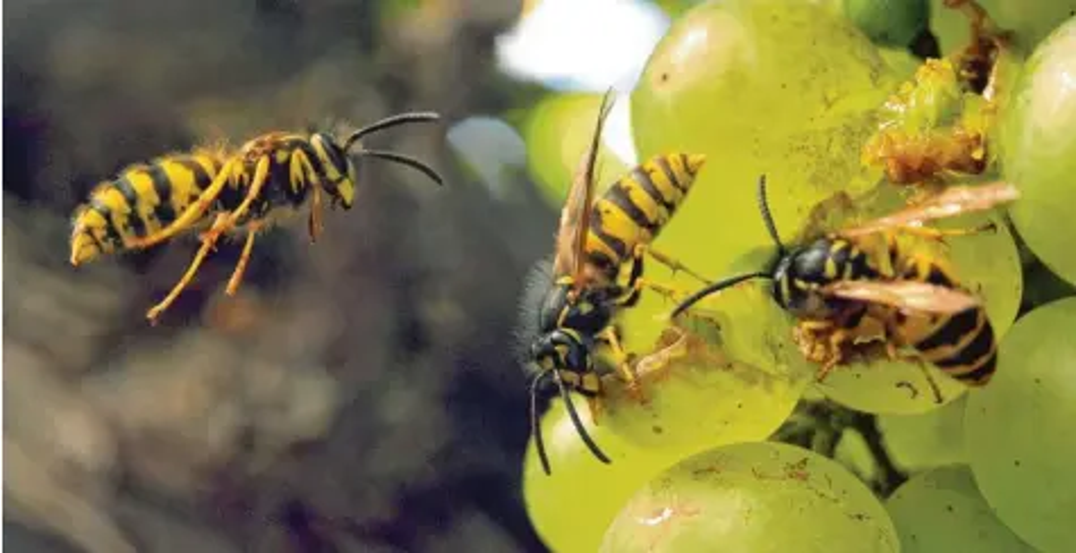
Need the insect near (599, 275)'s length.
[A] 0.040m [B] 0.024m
[B] 0.024m
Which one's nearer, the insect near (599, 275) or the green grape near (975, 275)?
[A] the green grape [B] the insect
[A] the green grape
